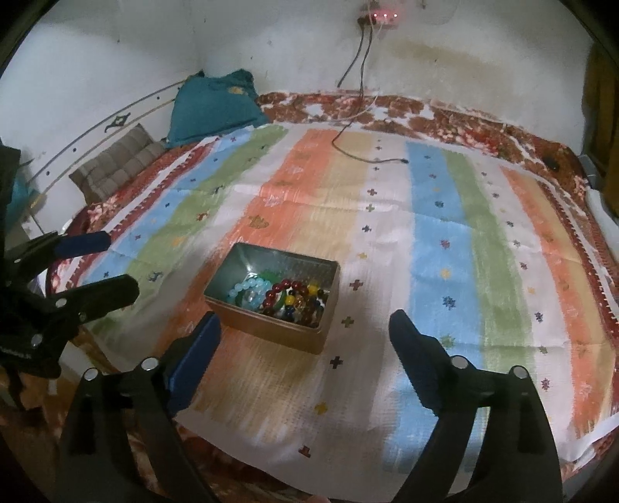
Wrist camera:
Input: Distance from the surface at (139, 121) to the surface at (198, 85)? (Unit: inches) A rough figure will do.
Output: 14 inches
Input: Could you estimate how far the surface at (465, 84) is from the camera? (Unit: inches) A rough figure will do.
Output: 26 inches
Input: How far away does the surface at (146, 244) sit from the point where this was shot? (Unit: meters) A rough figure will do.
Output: 0.41 meters
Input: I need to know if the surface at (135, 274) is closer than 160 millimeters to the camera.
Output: no
